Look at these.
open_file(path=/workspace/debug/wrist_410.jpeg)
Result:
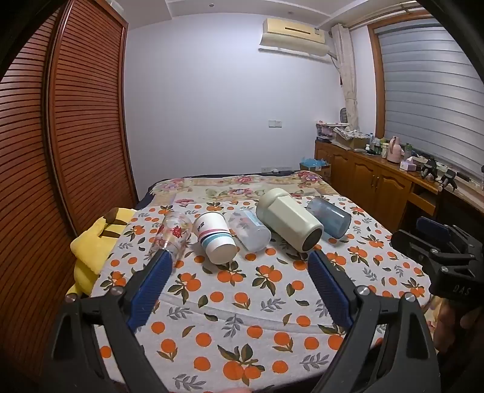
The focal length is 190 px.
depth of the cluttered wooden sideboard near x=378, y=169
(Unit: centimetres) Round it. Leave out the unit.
127
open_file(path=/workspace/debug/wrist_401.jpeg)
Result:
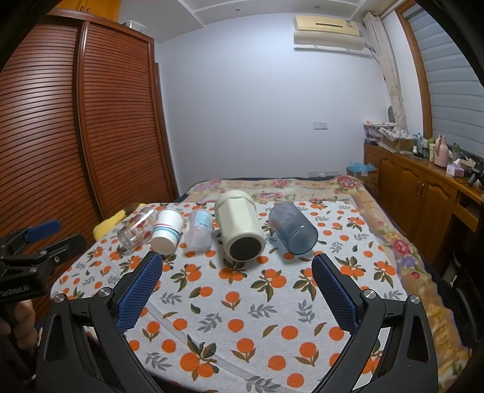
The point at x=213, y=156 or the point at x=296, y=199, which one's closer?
point at x=296, y=199
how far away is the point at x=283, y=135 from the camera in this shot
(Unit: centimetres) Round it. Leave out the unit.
207
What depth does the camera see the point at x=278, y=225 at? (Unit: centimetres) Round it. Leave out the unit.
34
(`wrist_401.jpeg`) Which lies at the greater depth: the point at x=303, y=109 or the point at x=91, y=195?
point at x=303, y=109
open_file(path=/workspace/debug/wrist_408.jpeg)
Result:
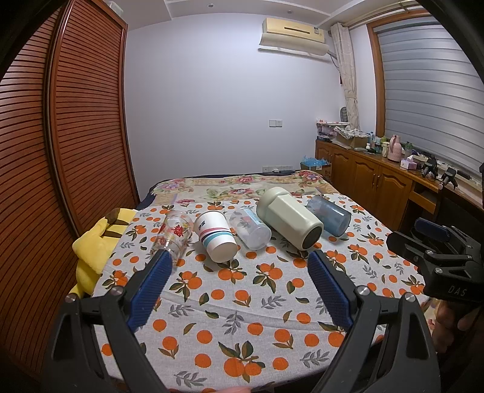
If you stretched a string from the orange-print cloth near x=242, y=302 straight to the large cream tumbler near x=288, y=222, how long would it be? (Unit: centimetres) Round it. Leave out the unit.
17
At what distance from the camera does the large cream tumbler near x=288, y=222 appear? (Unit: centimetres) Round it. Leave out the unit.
34
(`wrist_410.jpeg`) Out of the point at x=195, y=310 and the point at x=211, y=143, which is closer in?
point at x=195, y=310
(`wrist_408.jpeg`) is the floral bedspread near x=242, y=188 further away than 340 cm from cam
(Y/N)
N
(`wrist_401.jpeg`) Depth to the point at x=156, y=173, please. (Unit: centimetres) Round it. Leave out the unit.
130
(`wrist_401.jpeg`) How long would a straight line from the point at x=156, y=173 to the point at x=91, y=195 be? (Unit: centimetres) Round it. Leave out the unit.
60
